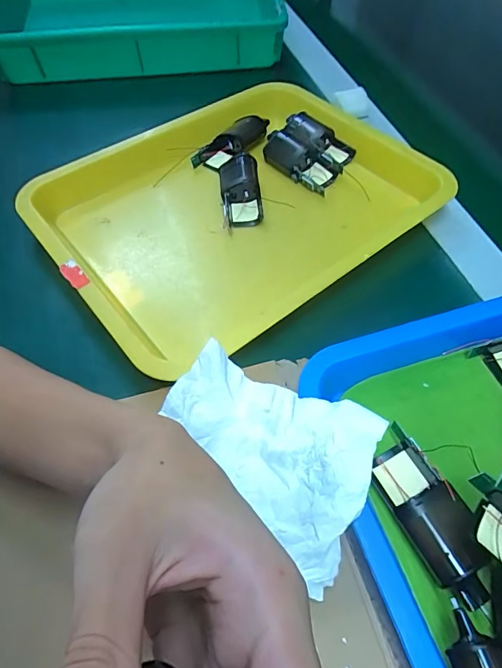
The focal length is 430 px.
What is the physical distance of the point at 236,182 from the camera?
399mm

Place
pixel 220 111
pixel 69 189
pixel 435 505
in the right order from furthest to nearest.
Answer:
pixel 220 111, pixel 69 189, pixel 435 505

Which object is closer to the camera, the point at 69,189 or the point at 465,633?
the point at 465,633

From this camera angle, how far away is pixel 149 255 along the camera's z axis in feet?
1.233

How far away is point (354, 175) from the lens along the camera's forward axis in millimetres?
438

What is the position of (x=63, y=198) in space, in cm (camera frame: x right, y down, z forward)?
(-17.8, -12.9, 40.3)

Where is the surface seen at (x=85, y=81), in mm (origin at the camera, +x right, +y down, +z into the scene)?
(-221, -336, 568)

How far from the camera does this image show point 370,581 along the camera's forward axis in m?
0.234

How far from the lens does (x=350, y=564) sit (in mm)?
238

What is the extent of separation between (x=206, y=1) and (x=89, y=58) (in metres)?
0.314

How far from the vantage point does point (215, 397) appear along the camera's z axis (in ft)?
0.911

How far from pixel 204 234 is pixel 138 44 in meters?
0.306

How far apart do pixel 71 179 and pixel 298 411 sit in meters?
0.313

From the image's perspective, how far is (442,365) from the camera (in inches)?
12.11

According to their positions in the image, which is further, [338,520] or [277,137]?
[277,137]

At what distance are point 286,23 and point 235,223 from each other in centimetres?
31.4

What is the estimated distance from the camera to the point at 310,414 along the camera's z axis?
25.8 centimetres

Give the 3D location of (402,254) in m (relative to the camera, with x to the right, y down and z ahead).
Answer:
(0.140, -0.074, 0.394)

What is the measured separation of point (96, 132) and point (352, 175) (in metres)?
0.367

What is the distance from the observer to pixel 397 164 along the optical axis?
41.1 cm

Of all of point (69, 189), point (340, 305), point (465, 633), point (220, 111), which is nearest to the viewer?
point (465, 633)

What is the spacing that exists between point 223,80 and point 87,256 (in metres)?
0.372

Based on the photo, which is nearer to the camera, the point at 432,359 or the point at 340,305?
the point at 432,359
